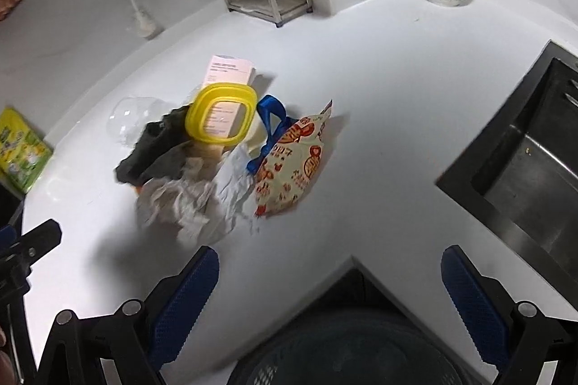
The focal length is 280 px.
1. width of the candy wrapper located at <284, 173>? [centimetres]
Around 4.3 cm.
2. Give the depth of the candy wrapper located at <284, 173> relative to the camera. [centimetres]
Around 22.6 cm.
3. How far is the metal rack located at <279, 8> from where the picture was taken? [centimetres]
Around 41.9 cm.
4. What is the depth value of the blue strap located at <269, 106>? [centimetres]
Around 26.3 cm.
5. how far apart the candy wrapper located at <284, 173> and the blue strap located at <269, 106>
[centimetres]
Around 8.0 cm.
